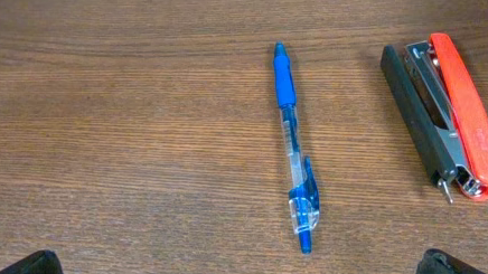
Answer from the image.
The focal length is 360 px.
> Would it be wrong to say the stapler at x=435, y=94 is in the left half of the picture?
yes
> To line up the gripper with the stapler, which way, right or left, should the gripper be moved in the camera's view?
right
